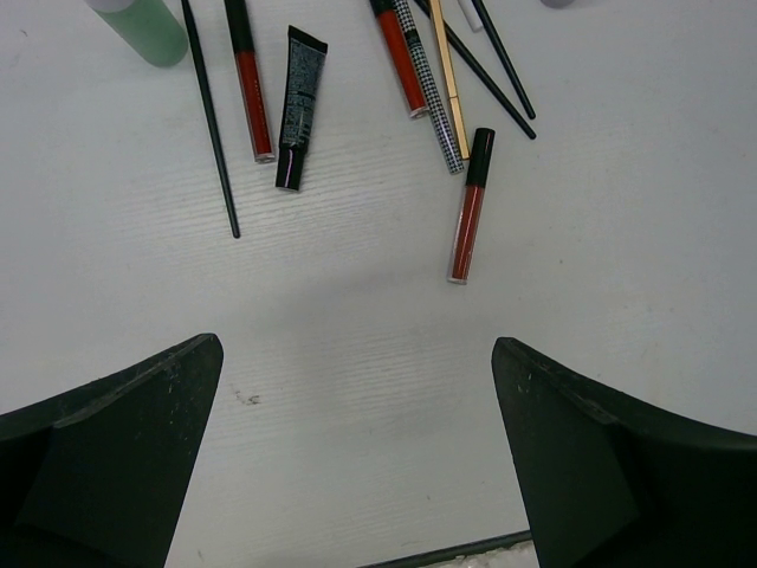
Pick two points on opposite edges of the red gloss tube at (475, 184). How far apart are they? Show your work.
True size ≈ 10.2 cm
Endpoints: (457, 283), (486, 129)
Apparent size = √((486 - 457)² + (283 - 129)²) = 157 px
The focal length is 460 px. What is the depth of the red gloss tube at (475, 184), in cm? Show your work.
Distance = focal length × true size / apparent size = 460 × 10.2 / 157 = 29.9 cm
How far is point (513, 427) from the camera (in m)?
0.128
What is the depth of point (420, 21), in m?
0.298
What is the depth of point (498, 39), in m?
0.301
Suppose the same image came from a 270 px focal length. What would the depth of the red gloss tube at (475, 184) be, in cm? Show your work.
Distance = focal length × true size / apparent size = 270 × 10.2 / 157 = 17.5 cm
